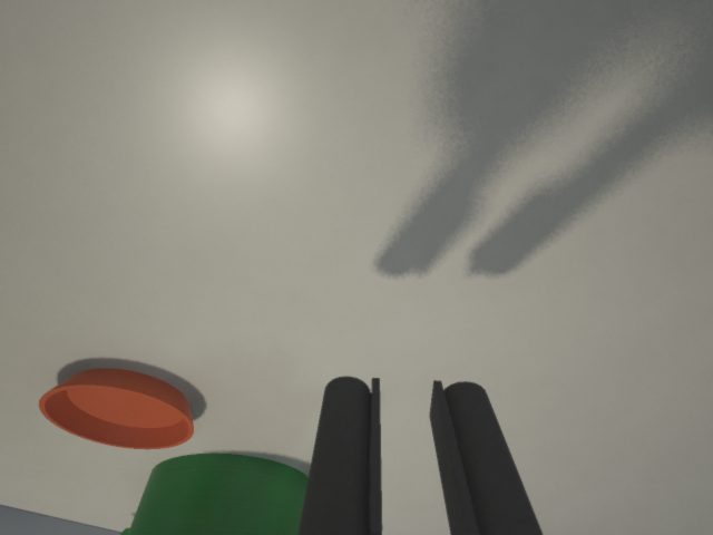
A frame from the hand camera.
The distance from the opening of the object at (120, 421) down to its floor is 0.008 metres.
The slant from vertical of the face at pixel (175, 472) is 0°.
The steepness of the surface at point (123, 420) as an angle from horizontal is 2°.
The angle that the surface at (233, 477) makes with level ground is 90°.
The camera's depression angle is 47°.
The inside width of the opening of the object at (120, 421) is 0.059 metres.
